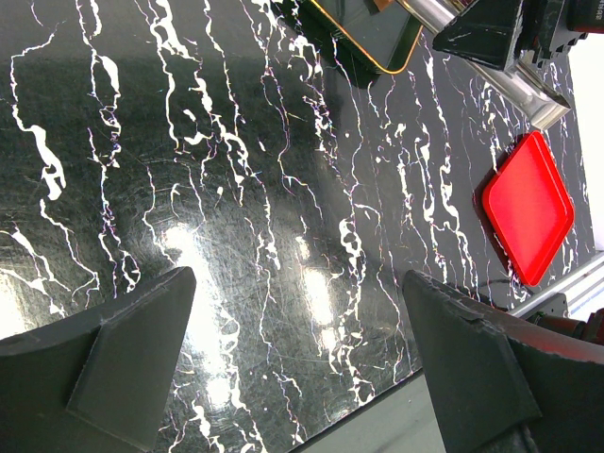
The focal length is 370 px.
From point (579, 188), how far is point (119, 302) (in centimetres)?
80.3

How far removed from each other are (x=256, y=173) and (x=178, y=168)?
2.74 inches

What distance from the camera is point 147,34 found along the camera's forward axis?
29.4 centimetres

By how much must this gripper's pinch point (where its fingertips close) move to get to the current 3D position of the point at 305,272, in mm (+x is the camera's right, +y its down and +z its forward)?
(4, 22, 216)

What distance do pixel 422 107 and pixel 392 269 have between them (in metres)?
0.206

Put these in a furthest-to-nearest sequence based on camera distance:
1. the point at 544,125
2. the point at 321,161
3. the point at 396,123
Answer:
the point at 396,123
the point at 321,161
the point at 544,125

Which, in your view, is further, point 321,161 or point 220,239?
point 321,161

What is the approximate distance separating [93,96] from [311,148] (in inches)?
7.62

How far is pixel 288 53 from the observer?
0.360 meters

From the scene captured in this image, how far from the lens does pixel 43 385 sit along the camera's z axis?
6.3 cm

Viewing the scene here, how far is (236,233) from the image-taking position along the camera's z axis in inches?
12.95

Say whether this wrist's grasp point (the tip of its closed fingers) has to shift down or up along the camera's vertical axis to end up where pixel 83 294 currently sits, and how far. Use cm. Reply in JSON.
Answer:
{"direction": "down", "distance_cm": 2.8}

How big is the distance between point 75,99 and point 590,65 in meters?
0.827

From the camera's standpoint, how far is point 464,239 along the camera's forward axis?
1.622 ft

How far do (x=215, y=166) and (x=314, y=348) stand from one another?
0.661ft

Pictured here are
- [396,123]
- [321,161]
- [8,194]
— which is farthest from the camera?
[396,123]

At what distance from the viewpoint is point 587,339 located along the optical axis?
48.6 cm

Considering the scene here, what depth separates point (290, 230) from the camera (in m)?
0.357

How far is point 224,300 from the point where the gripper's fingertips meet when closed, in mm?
190

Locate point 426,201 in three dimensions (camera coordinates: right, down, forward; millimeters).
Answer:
(152, -35, 456)

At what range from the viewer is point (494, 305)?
0.526 m

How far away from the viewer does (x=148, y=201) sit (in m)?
0.292

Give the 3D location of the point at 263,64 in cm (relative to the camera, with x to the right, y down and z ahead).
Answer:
(-3.7, -15.6, 34.6)

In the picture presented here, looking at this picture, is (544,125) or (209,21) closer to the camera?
(544,125)

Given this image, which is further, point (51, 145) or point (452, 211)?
point (452, 211)

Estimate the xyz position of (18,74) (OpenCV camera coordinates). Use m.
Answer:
(-0.196, -0.107, 0.250)

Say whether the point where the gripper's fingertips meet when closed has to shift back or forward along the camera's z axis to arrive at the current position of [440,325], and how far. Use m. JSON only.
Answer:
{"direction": "back", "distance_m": 0.038}
